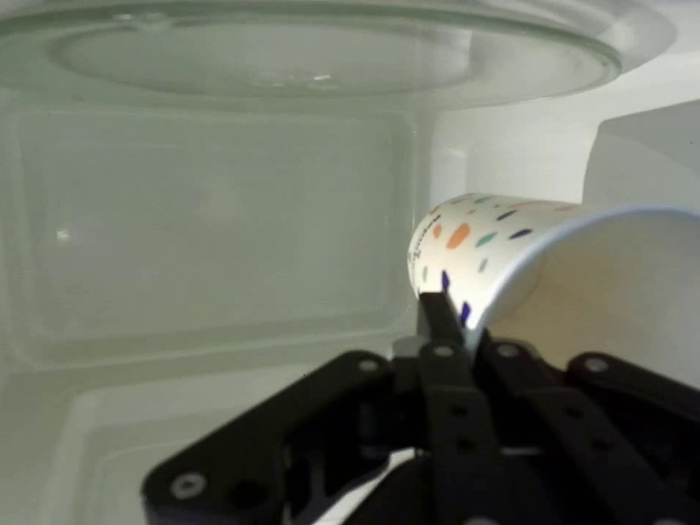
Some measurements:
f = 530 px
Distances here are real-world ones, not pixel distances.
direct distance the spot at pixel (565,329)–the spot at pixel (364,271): 26.0cm
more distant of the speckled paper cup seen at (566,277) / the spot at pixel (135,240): The spot at pixel (135,240)
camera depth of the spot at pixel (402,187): 46.2cm
